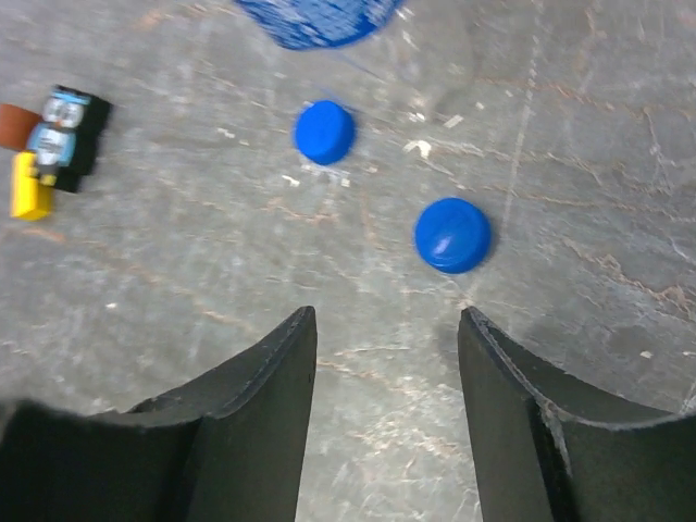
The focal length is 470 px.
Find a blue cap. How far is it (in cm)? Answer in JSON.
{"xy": [454, 228], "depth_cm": 18.8}
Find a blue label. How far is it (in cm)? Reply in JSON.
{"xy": [309, 24], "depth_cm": 14.6}
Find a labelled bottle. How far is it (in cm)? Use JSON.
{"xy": [380, 51], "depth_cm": 23.3}
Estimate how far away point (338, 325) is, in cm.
21.8
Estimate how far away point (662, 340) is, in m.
0.160
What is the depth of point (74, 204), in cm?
33.0
